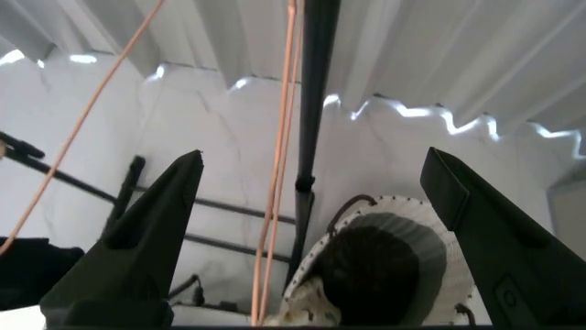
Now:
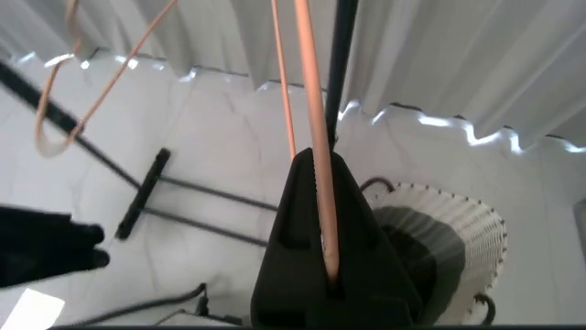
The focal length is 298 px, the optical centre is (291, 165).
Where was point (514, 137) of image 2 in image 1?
[491, 122]
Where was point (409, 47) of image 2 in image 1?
[387, 42]
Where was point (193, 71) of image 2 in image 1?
[161, 69]
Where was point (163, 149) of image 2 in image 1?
[136, 157]
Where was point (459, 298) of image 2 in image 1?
[441, 304]
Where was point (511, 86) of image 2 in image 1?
[490, 78]
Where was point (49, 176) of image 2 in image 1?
[15, 194]
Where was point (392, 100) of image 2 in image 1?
[373, 92]
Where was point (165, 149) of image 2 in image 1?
[138, 157]
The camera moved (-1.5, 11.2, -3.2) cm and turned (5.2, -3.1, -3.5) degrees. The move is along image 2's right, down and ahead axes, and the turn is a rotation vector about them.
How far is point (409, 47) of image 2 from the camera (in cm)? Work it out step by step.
Match in image 1: (387, 42)
Lens distortion: small
Corrected for the turn = (387, 42) rotated by (-5.2, 3.1, 3.5) degrees = (408, 77)
Shift in y = 77 - 47 = 30 px
Pixels from centre = 77 - 165 = -88 px
Depth = (focal length × move down - pixels from centre × move ahead) / shift = (298 × 11.2 - (-88) × (-3.2)) / 30 = (3337.6 - 281.6) / 30 = 3056 / 30 = 101.9 cm
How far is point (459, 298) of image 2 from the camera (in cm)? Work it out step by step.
Match in image 1: (441, 304)
Lens distortion: small
Corrected for the turn = (441, 304) rotated by (-5.2, 3.1, 3.5) degrees = (460, 354)
Shift in y = 354 - 298 = 56 px
Pixels from centre = 354 - 165 = 189 px
Depth = (focal length × move down - pixels from centre × move ahead) / shift = (298 × 11.2 - 189 × (-3.2)) / 56 = (3337.6 - (-604.8)) / 56 = 3942.4 / 56 = 70.4 cm
